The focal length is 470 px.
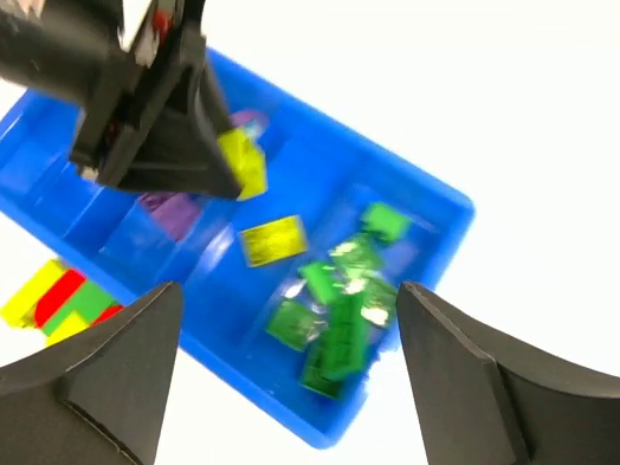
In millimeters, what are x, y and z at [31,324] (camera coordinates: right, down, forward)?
(-233, 77, 381)

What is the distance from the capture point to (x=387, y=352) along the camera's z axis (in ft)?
1.01

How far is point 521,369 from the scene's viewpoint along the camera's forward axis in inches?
3.16

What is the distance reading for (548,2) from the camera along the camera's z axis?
44.6cm

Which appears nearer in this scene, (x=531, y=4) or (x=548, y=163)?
(x=548, y=163)

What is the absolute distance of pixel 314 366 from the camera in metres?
0.36

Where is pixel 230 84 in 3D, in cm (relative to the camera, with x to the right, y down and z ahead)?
(-6.5, -12.0, 37.5)

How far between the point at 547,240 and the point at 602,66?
0.18m

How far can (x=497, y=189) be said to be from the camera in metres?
0.41

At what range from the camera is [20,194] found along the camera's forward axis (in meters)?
0.39

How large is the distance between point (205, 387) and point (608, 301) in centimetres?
34.0

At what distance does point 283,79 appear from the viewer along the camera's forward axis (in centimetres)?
44.1

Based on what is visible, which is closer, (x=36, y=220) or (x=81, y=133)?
(x=81, y=133)

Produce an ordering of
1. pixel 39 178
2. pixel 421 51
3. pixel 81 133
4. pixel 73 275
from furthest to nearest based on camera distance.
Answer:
pixel 421 51, pixel 39 178, pixel 73 275, pixel 81 133

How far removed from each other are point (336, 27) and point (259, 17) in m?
0.08

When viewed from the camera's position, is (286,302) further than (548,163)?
No

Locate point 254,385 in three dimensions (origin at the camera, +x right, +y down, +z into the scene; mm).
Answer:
(-36, 100, 305)

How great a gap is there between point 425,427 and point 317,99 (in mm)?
358

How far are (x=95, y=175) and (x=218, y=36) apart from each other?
0.28m

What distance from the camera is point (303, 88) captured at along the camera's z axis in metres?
0.44

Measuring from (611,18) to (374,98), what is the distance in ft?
0.78

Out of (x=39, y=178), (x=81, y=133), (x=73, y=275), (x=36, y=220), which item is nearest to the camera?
(x=81, y=133)

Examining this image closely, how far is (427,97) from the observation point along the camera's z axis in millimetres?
431
